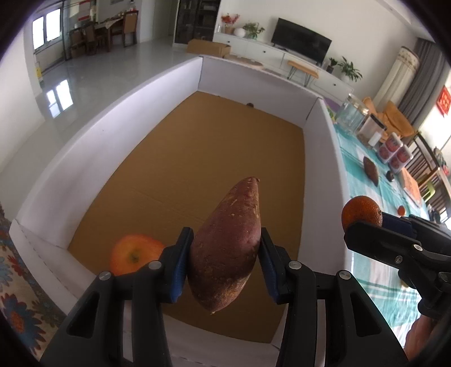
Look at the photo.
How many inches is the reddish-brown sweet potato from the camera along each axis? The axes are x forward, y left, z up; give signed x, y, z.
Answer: (3.6, -0.1, -1.2)
